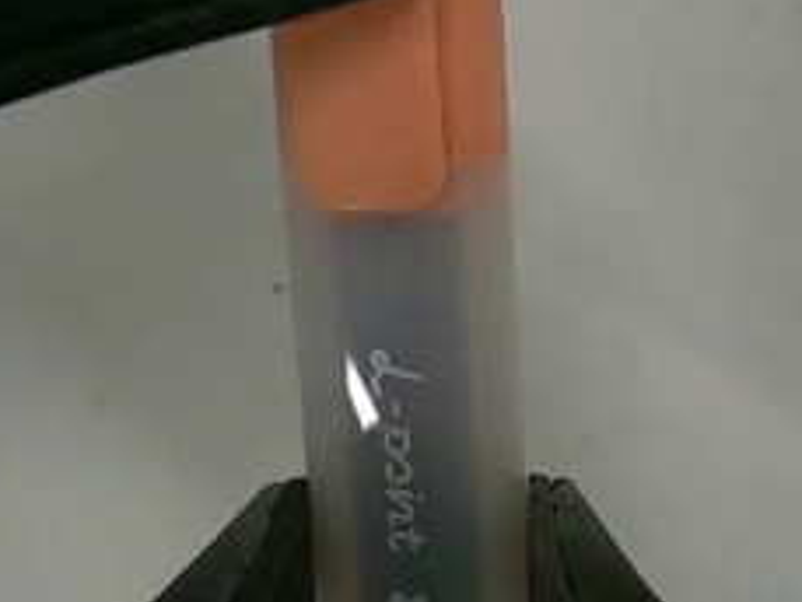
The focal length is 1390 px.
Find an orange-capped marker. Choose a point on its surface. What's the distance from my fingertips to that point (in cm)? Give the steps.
Where the fingertips would meet: pixel (427, 511), depth ≈ 14.9 cm
Orange-capped marker: pixel (386, 78), depth ≈ 13.0 cm
Ahead = object depth − fingertip depth = 13.0 − 14.9 = -1.9 cm
Right of the fingertips ≈ -0.3 cm
Down from the fingertips ≈ -4.3 cm
Distance = √(ahead² + right² + down²) = √((-1.9)² + (-0.3)² + (-4.3)²) = 4.7 cm
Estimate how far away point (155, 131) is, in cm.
32.7
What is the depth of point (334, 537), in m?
0.142
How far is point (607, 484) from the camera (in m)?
0.269
